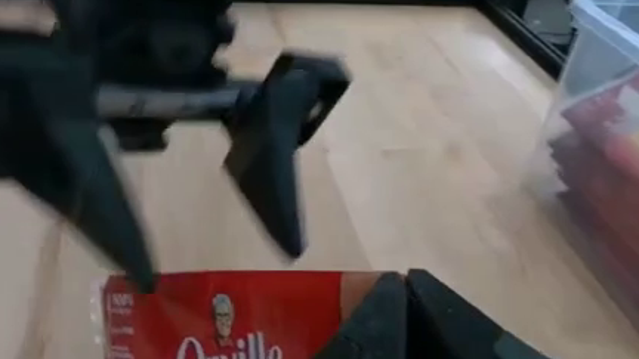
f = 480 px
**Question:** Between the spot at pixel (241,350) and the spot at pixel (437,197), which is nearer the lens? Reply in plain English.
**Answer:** Of the spot at pixel (241,350) and the spot at pixel (437,197), the one nearer the lens is the spot at pixel (241,350).

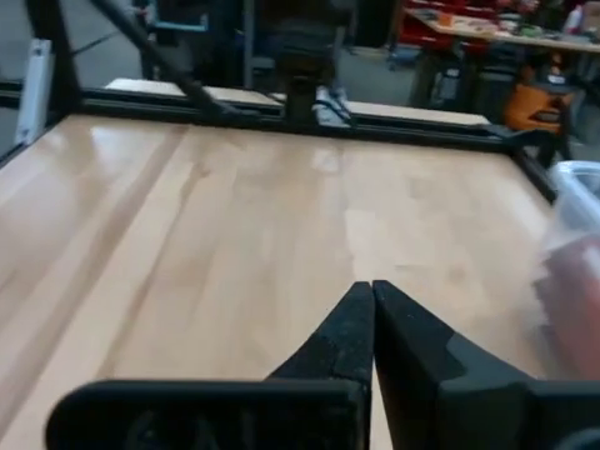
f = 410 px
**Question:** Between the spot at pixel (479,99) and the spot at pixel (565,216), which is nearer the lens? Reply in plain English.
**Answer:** Of the spot at pixel (479,99) and the spot at pixel (565,216), the one nearer the lens is the spot at pixel (565,216).

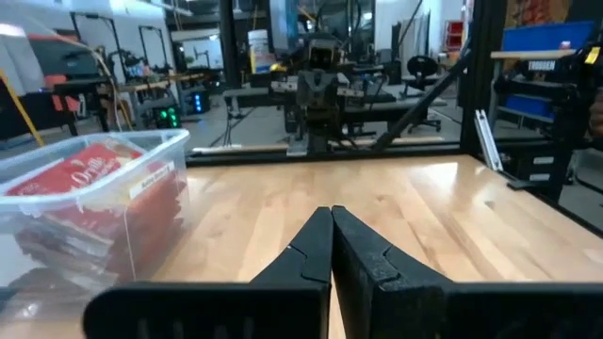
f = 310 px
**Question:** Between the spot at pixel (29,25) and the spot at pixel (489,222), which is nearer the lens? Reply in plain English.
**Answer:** Of the spot at pixel (29,25) and the spot at pixel (489,222), the one nearer the lens is the spot at pixel (489,222).

